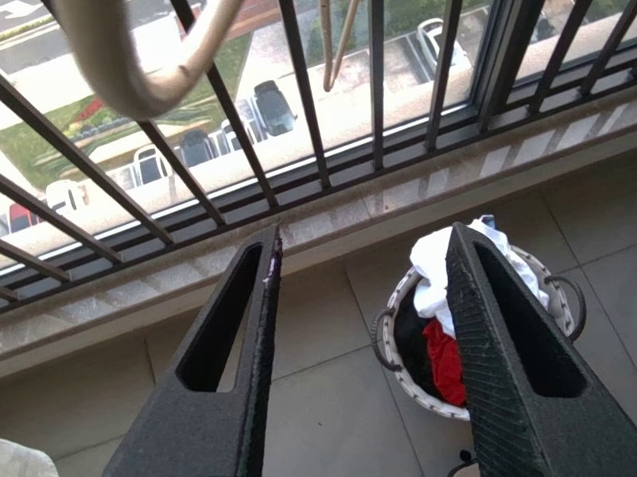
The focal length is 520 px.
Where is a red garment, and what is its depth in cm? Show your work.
Position in the image: (443, 349)
Edge pixels: (436, 320), (454, 404)
Size in pixels = √((454 - 436)² + (404 - 320)²) = 86 px
Actual size ≈ 18.7 cm
Distance = focal length × actual size / size in pixels = 520 × 18.7 / 86 = 113.1 cm
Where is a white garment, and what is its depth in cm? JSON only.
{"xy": [429, 250], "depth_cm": 111.9}
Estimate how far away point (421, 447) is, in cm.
138.5
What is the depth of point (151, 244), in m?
1.262
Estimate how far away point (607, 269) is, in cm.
143.6
